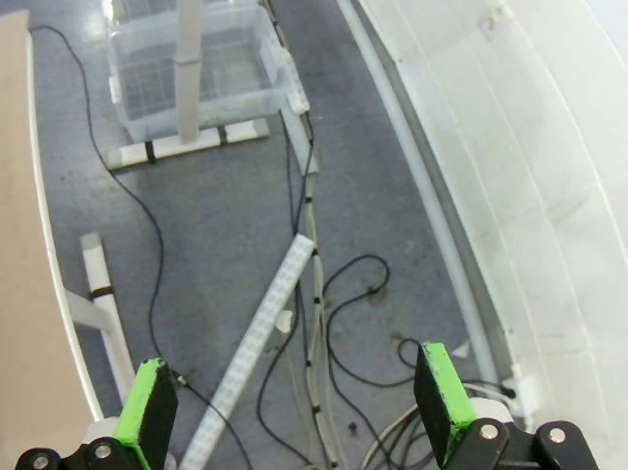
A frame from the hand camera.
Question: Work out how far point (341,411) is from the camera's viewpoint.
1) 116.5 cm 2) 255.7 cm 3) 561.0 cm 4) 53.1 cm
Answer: 1) 116.5 cm

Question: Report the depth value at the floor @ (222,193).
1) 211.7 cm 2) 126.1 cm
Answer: 2) 126.1 cm

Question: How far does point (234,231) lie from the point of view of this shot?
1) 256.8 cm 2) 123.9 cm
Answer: 2) 123.9 cm

